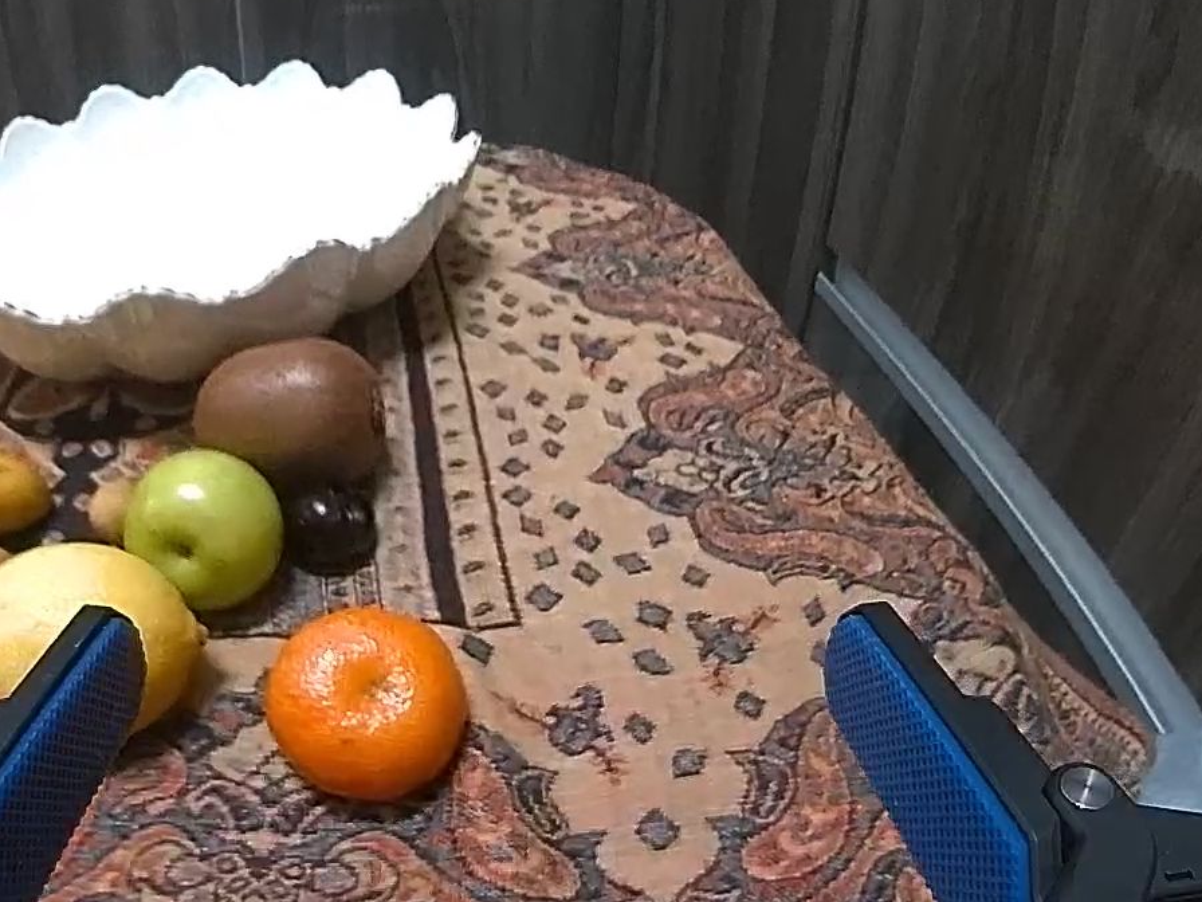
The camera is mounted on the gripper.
Input: Starting your eye at the brown kiwi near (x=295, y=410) in the image and moving it to the lemon, does your gaze move right or left?
(A) left
(B) right
Output: A
Input: From the camera, which is not to the right of the other, the lemon or the brown kiwi?
(A) the brown kiwi
(B) the lemon
Output: B
Input: Suppose a toy car drives from the green apple straight to the photo's right side. Does it have to cross the middle of the photo?
(A) no
(B) yes
Output: B
Input: Turn this picture through a full turn: is the green apple then on the left or right of it?
(A) left
(B) right
Output: A
